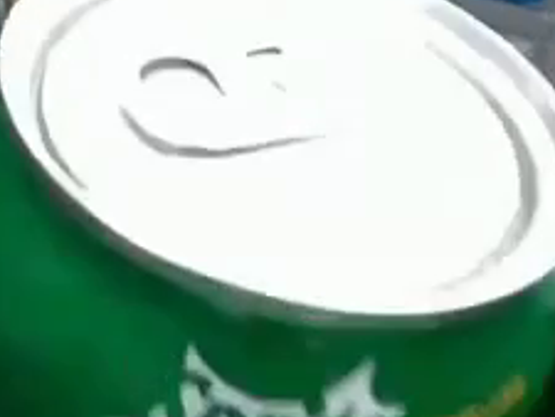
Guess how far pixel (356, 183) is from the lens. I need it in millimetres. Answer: 74 mm
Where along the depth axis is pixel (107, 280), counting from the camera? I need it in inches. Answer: 2.5 in
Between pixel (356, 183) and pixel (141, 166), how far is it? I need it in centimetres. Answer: 1.9 cm
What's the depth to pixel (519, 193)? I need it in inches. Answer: 3.2 in
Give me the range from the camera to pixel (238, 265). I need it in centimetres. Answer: 6.3 cm
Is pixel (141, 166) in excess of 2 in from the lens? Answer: yep
